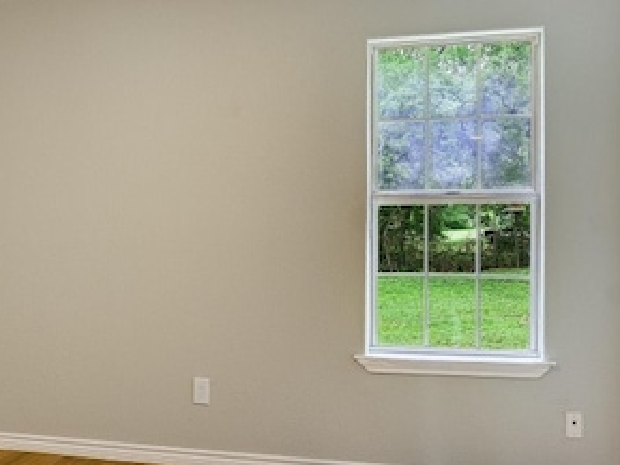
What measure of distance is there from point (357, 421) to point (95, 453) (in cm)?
143

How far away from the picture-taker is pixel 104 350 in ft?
11.1

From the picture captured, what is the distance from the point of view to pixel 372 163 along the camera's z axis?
309cm

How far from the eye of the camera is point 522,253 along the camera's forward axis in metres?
2.97

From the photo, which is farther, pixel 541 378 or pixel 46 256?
pixel 46 256

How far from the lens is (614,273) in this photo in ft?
9.34

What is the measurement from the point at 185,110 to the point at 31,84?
92cm

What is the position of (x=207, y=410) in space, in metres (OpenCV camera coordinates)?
(-0.53, 0.91, 3.25)

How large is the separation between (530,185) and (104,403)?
2.43 meters

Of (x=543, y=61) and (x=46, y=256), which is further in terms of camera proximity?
(x=46, y=256)

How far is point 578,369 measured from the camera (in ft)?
9.47

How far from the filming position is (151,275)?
330cm

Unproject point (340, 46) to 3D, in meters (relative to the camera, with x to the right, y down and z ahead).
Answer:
(0.14, -0.90, 3.06)

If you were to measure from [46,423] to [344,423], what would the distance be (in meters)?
1.65

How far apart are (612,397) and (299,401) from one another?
4.68 feet

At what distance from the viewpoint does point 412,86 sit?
3066mm

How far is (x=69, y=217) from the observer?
340cm

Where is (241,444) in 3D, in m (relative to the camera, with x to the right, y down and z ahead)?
(-0.35, 1.07, 3.21)

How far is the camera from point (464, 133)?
301 centimetres

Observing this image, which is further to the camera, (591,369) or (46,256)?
(46,256)

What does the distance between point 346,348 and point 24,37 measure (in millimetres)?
2405
